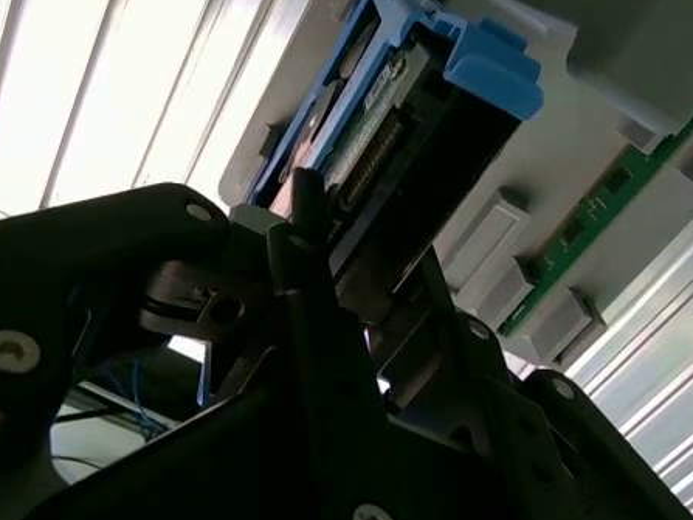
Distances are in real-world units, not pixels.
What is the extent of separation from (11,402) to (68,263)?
26 mm

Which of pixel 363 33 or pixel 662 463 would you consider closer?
pixel 363 33

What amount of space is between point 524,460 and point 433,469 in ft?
0.04

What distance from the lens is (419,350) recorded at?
13.1cm

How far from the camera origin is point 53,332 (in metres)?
0.07

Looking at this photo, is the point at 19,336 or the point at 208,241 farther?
the point at 208,241

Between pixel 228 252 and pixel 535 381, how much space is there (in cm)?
6.7

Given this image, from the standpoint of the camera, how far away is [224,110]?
0.29m

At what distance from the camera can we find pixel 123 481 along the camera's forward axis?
6.4 centimetres

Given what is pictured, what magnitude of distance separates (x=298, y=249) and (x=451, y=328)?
36 mm

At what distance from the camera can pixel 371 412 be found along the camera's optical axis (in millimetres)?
82

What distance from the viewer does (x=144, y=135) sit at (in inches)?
11.74

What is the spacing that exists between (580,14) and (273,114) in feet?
0.53

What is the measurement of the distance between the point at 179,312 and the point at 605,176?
242 mm

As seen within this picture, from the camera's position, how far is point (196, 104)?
11.45 inches

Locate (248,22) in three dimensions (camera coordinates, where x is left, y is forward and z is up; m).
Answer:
(0.044, 0.273, 0.105)

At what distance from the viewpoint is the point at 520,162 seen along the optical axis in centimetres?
29.1

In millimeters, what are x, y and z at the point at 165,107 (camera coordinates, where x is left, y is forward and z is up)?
(87, 291, 73)

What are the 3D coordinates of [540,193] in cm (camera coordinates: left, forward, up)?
(-9.2, 29.8, 3.2)

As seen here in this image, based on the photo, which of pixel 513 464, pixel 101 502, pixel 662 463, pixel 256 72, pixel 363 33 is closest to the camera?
pixel 101 502

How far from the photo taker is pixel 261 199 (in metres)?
0.25

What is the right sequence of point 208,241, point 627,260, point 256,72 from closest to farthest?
1. point 208,241
2. point 256,72
3. point 627,260

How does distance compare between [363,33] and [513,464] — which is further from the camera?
[363,33]
